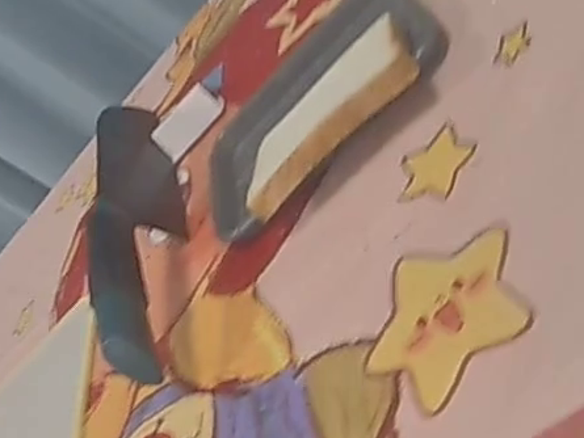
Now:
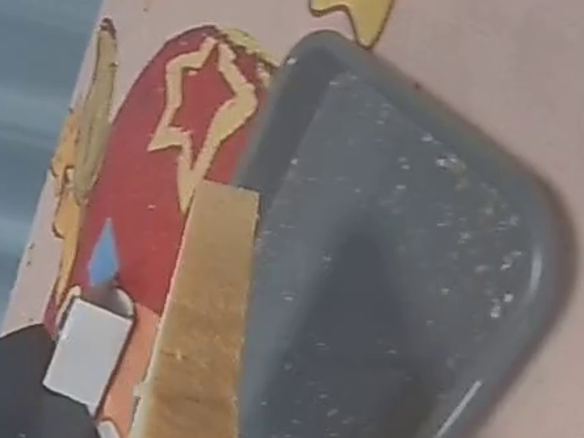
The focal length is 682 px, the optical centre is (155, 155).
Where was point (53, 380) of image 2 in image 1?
[156, 138]
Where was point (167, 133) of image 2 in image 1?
[281, 17]
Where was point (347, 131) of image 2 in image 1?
[380, 11]
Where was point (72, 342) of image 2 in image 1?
[173, 121]
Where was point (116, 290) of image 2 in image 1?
[215, 95]
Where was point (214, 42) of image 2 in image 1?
out of view
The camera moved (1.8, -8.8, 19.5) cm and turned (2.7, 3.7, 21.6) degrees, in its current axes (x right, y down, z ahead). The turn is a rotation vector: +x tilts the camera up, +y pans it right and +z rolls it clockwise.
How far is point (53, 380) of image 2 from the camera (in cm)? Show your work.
Match in image 1: (156, 138)
Lens distortion: too large to triangulate
Depth by eye ≈ 29.9 cm
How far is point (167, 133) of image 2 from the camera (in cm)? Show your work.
Match in image 1: (281, 17)
Lens distortion: small
With the camera's turn undone = (281, 17) rotated by (-2.7, -3.7, -21.6) degrees = (183, 22)
Shift in y = 22 − 133 = -111 px
Pixels from centre = 22 − 155 = -133 px
Depth = (focal length × move down − pixels from centre × move ahead) ÷ shift = (682 × (-8.8) − (-133) × 19.5) ÷ (-111) = (-6001.6 − (-2593.5)) ÷ (-111) = -3408.1 ÷ (-111) = 30.7 cm
